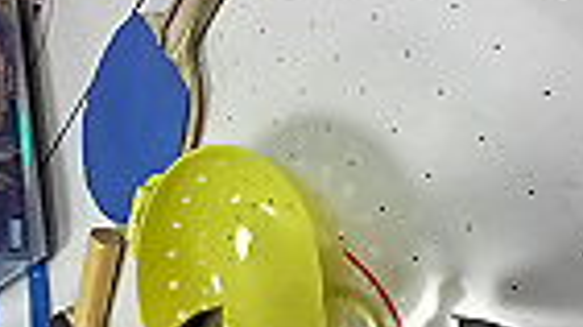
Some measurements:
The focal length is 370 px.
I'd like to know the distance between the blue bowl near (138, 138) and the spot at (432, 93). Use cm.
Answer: 22.1 centimeters
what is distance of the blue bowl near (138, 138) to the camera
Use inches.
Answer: 11.4 inches
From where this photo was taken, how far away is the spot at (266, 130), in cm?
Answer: 22.3 centimeters
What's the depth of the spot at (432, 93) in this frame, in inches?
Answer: 6.4 inches
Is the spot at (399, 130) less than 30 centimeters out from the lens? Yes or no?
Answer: Yes
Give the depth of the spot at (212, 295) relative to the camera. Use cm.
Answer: 21.2 centimeters
